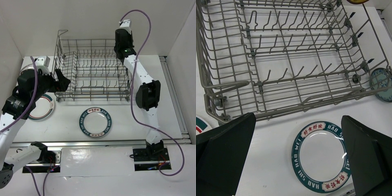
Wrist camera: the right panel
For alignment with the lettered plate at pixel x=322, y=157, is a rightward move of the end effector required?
yes
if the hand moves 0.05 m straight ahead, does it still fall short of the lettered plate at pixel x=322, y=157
yes
